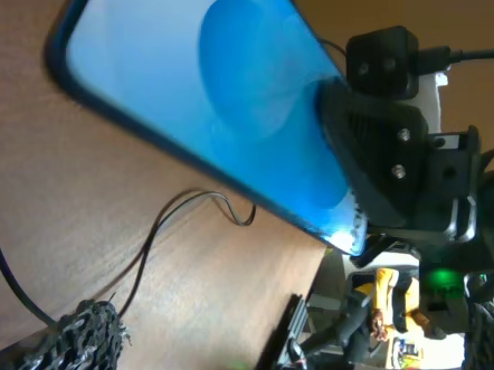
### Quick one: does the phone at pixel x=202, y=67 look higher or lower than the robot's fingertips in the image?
Higher.

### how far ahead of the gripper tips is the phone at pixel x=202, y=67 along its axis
0.039 meters.

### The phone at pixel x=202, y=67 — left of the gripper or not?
yes

